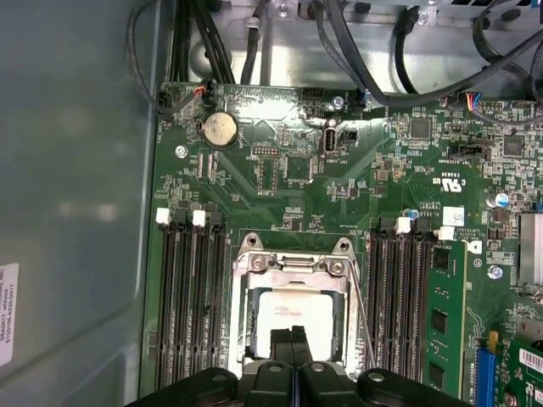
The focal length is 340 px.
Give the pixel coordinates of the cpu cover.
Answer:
(293, 267)

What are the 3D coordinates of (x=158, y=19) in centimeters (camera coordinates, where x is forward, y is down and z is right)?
(20.1, -11.3, -6.7)

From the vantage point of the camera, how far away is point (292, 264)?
19.7cm

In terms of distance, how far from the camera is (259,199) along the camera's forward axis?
20.5 cm

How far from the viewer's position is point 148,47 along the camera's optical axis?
0.193 m

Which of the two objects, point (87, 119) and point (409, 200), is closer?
point (87, 119)

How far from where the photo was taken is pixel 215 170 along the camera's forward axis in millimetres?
206

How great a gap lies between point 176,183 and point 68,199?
82mm

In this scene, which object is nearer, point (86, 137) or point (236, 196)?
point (86, 137)

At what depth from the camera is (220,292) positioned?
201mm

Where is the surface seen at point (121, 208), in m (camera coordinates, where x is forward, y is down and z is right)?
(0.173, 0.001, -0.076)

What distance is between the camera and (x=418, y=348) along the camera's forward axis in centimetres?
19.7

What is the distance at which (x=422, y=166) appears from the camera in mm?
206

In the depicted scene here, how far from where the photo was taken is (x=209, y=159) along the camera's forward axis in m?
0.206

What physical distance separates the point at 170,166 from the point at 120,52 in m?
0.068

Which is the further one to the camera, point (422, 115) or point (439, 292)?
point (422, 115)

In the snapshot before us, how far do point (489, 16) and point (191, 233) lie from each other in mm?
242

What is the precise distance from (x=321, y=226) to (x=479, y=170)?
4.10 inches
